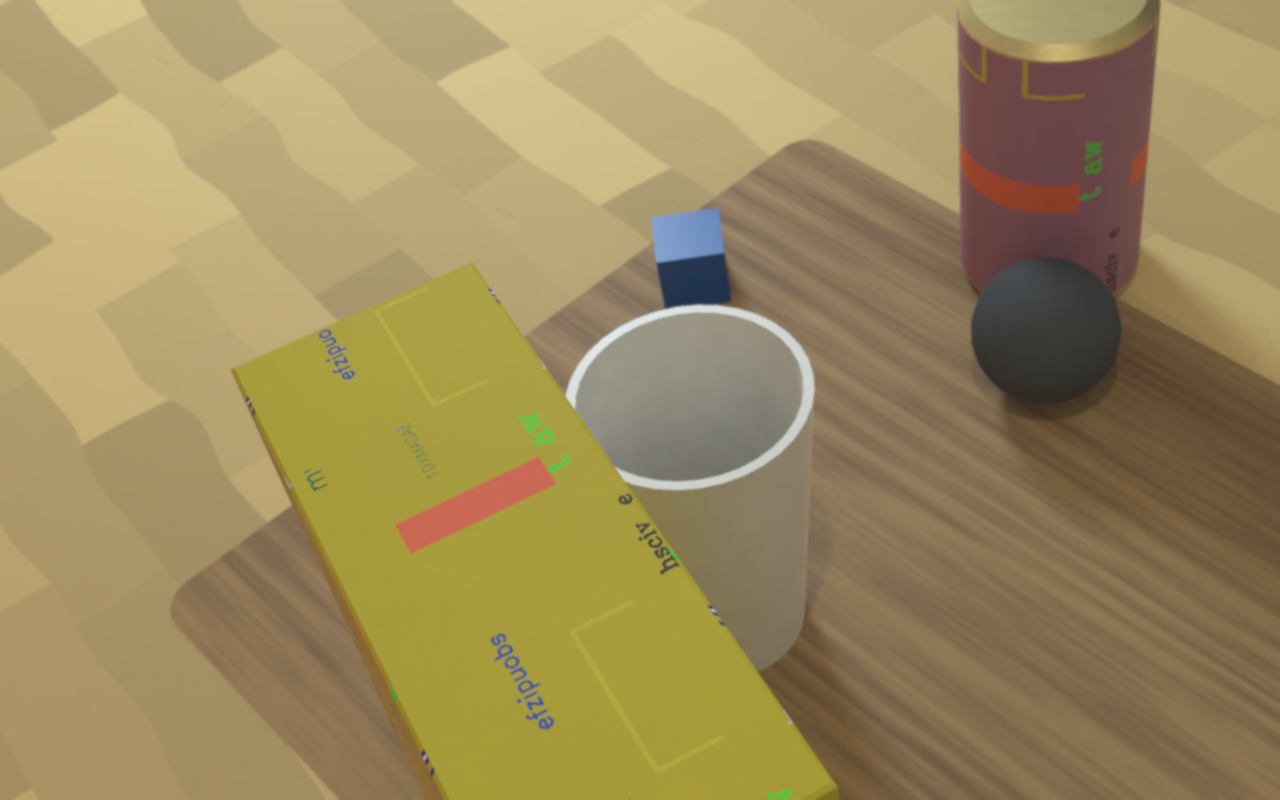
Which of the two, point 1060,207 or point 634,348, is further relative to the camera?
point 1060,207

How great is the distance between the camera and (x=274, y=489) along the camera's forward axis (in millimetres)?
646

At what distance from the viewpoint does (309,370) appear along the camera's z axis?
36.7 centimetres

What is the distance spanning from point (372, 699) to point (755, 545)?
15.1 cm

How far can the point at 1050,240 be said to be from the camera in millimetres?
618

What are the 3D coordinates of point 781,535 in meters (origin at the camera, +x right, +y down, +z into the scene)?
(0.041, 0.040, 0.511)

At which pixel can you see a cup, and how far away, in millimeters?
(709, 424), 552 millimeters

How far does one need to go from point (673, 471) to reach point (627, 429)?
1.18 inches

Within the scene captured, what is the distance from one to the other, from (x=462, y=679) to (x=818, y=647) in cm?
27.3

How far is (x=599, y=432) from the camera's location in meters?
0.53

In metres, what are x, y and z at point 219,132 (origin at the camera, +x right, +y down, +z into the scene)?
(-0.193, -0.123, 0.804)

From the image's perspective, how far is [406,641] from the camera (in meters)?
0.32

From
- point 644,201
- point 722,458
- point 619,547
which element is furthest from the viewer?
point 644,201

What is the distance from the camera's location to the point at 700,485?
0.48 meters

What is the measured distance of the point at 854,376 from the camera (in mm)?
642

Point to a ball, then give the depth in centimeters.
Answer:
[1045,330], 58.4 centimeters

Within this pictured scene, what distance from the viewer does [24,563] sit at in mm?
639

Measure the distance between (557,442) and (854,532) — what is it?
268 mm

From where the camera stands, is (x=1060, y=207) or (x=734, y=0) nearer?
(x=1060, y=207)
